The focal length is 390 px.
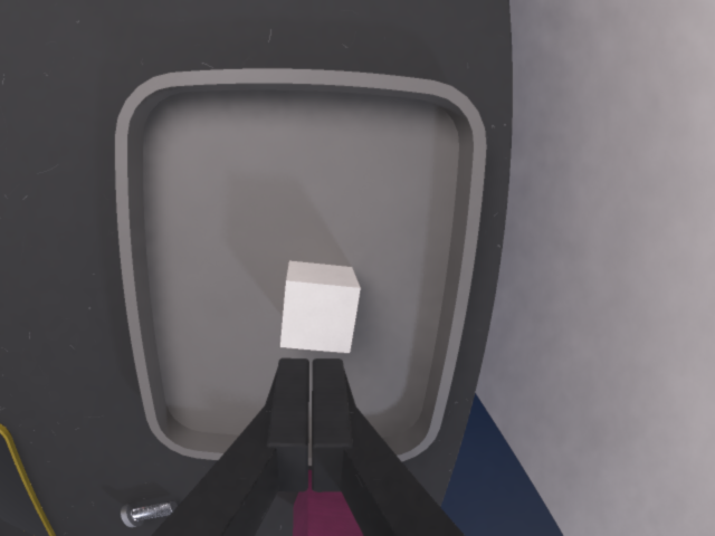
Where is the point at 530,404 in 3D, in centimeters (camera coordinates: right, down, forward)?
(31.4, 24.2, 61.8)

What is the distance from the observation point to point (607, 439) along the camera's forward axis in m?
0.411

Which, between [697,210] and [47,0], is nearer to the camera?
[47,0]

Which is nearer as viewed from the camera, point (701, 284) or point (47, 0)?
point (47, 0)

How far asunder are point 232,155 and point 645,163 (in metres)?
0.462

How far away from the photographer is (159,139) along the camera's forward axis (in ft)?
0.504

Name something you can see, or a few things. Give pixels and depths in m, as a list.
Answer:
- block (320, 307): 0.155 m
- tray (279, 200): 0.170 m
- bolt (137, 514): 0.207 m
- phone (0, 470): 0.191 m

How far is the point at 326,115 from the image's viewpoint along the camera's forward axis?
162mm

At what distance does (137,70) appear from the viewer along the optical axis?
5.70 inches

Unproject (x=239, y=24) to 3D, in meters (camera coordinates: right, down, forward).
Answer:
(-0.051, -0.113, 0.146)

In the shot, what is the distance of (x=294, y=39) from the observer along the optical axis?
152 mm

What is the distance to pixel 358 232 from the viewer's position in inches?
7.03

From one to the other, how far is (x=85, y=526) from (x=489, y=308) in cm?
37.3

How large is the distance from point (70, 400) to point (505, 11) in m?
0.341

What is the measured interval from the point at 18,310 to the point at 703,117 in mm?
605

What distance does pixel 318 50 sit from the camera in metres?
0.155

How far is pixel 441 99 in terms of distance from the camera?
15.4cm

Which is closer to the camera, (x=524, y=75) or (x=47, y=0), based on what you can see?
(x=47, y=0)
